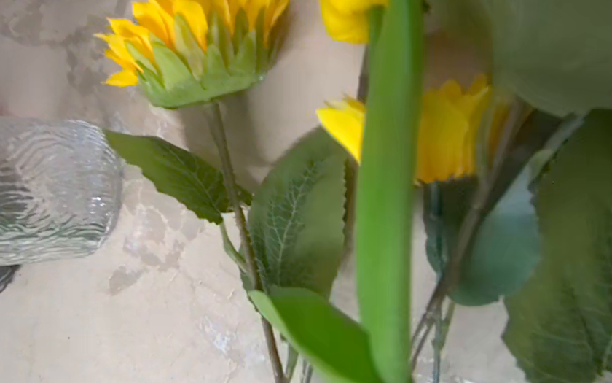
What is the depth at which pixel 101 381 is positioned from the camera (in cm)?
30.4

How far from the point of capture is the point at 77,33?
0.32 metres

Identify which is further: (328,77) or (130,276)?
(130,276)

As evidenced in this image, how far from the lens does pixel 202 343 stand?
0.860ft

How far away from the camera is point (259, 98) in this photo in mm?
242

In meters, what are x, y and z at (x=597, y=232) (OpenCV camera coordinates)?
(0.080, 0.010, 0.155)

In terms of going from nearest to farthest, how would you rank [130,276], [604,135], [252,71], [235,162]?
[604,135], [252,71], [235,162], [130,276]

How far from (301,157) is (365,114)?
0.240 feet

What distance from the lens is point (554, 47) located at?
135mm

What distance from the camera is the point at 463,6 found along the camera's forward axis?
0.15 metres

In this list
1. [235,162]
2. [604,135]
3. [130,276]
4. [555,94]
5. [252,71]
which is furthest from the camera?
[130,276]

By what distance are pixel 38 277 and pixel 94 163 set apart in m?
0.12

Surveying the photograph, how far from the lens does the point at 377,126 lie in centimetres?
14.7

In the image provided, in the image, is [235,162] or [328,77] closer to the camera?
[328,77]

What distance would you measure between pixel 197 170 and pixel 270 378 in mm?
99

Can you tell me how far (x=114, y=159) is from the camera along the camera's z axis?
0.29 m

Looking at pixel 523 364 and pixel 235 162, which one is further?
pixel 235 162

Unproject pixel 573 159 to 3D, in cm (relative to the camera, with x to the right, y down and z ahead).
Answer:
(7.4, -0.9, 15.4)

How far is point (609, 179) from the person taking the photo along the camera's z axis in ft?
0.52

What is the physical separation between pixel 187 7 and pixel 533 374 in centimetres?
16.2

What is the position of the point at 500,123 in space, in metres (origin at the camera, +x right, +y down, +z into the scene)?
(0.055, -0.019, 0.153)

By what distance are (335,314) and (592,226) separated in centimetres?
7.8

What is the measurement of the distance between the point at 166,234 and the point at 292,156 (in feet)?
0.31
